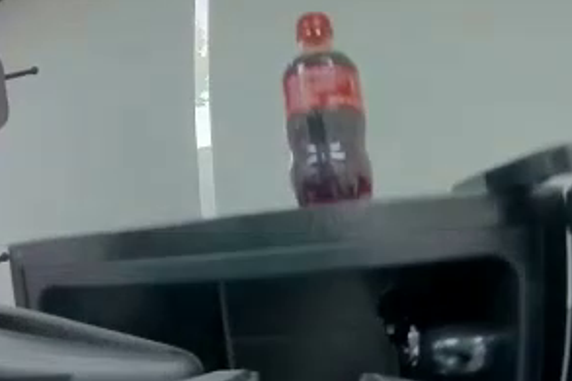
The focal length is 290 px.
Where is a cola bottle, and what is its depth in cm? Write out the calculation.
Position in the image: (326, 122)
Edge pixels: (286, 112), (362, 103)
Apparent span = √((362 − 286)² + (112 − 103)²) = 77 px
Real span ≈ 5.4 cm
Depth = focal length × real span / apparent span = 290 × 5.4 / 77 = 20.3 cm
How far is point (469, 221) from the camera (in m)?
0.14
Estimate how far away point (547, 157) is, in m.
0.11
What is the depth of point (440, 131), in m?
0.67
